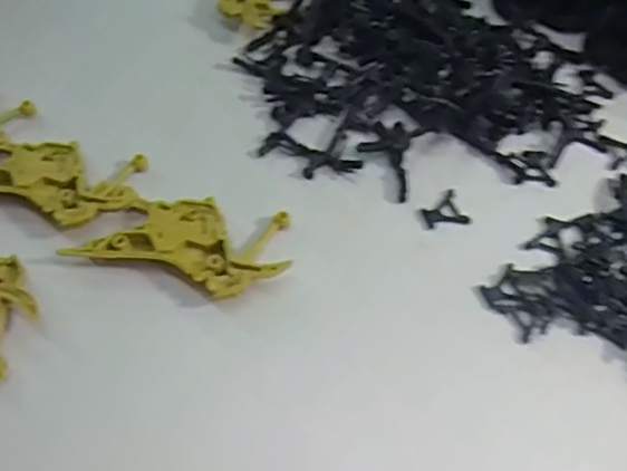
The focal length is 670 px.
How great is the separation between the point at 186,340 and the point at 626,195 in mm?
223

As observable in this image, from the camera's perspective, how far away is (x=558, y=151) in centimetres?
34.5

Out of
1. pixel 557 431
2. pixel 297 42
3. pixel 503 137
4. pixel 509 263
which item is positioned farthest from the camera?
pixel 297 42

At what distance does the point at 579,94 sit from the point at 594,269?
0.107 m

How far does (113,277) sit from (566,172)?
22.9cm

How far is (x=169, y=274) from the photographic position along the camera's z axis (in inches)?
12.30

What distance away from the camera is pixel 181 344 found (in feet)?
1.003

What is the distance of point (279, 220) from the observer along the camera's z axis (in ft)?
1.066

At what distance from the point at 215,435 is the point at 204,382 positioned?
24 millimetres

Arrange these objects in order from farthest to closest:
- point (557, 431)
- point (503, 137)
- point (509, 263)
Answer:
point (503, 137)
point (509, 263)
point (557, 431)

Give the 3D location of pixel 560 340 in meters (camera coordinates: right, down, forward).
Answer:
(0.109, 0.047, 0.296)

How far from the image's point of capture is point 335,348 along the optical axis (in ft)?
1.012

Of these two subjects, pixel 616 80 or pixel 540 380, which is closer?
pixel 540 380

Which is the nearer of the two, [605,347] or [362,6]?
[605,347]

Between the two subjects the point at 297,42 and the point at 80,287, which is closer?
the point at 80,287

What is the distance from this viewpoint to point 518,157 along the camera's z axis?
34.2 cm

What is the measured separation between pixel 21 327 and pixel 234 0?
0.704 ft

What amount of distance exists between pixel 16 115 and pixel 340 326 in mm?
212

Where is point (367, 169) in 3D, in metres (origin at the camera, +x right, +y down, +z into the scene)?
(0.028, -0.034, 0.341)

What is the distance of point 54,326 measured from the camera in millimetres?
312

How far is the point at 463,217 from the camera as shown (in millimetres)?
328

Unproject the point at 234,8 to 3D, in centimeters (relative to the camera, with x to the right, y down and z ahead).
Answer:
(-4.5, -13.1, 38.7)

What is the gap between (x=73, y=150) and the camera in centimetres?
34.5
